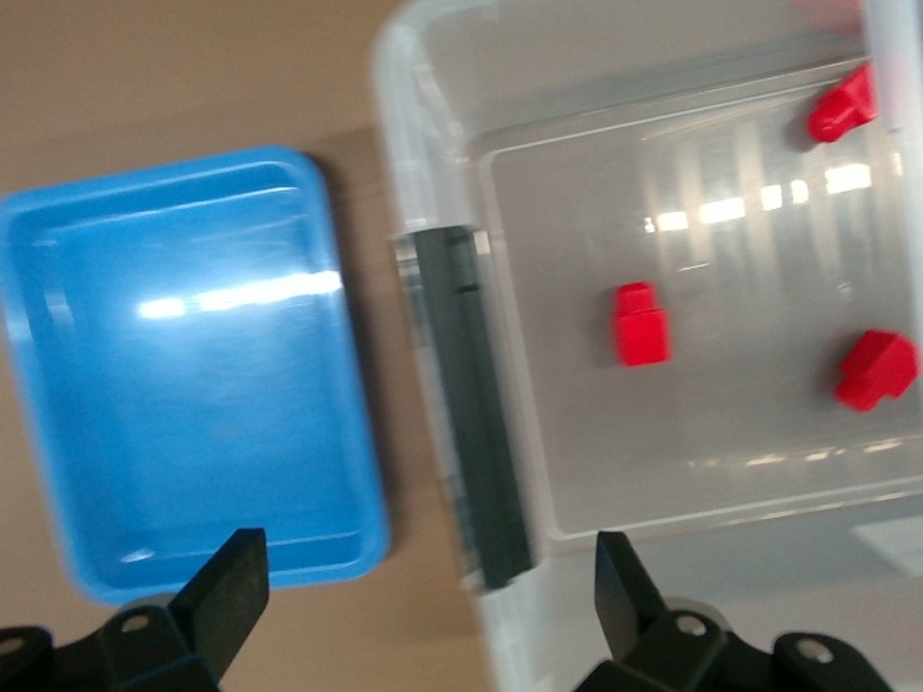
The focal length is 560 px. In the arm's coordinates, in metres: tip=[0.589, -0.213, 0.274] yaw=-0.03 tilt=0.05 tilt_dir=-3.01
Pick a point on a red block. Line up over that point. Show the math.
Red block: at (639, 320)
Spot straight below the gripper: (455, 461)
Offset right in the image ≈ 0.119 m
Offset up in the image ≈ 0.061 m
Image right, in the arm's axes = (cos(yaw), sin(yaw)) = (cos(-0.03), sin(-0.03)) = (1.000, -0.030)
Image up, in the arm's axes = (-sin(yaw), cos(yaw)) = (0.030, 1.000)
Move = offset right · image right + offset up · image up = 0.119 · (1.000, -0.030) + 0.061 · (0.030, 1.000) = (0.121, 0.057) m
New position = tip + move = (0.589, -0.213) + (0.121, 0.057) = (0.710, -0.156) m
Length of the move = √(0.121² + 0.057²) = 0.134 m
Lined up before moving (within 0.02 m)? 0.134 ≥ 0.02, so no
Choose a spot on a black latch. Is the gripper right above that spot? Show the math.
Black latch: at (470, 420)
Spot straight below the gripper: (455, 461)
Offset right in the image ≈ 0.008 m
Offset up in the image ≈ 0.021 m
Image right, in the arm's axes = (cos(yaw), sin(yaw)) = (cos(-0.03), sin(-0.03)) = (1.000, -0.030)
Image up, in the arm's axes = (-sin(yaw), cos(yaw)) = (0.030, 1.000)
Move = offset right · image right + offset up · image up = 0.008 · (1.000, -0.030) + 0.021 · (0.030, 1.000) = (0.009, 0.021) m
New position = tip + move = (0.589, -0.213) + (0.009, 0.021) = (0.598, -0.192) m
Length of the move = √(0.009² + 0.021²) = 0.023 m
Lined up (within 0.02 m)? 0.023 ≥ 0.02, so no
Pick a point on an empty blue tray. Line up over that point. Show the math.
Empty blue tray: at (186, 376)
Spot straight below the gripper: (455, 461)
Offset right in the image ≈ -0.230 m
Offset up in the image ≈ 0.019 m
Image right, in the arm's axes = (cos(yaw), sin(yaw)) = (cos(-0.03), sin(-0.03)) = (1.000, -0.030)
Image up, in the arm's axes = (-sin(yaw), cos(yaw)) = (0.030, 1.000)
Move = offset right · image right + offset up · image up = -0.230 · (1.000, -0.030) + 0.019 · (0.030, 1.000) = (-0.229, 0.026) m
New position = tip + move = (0.589, -0.213) + (-0.229, 0.026) = (0.360, -0.187) m
Length of the move = √((-0.229)² + 0.026²) = 0.230 m
Lined up before moving (within 0.02 m)? 0.230 ≥ 0.02, so no
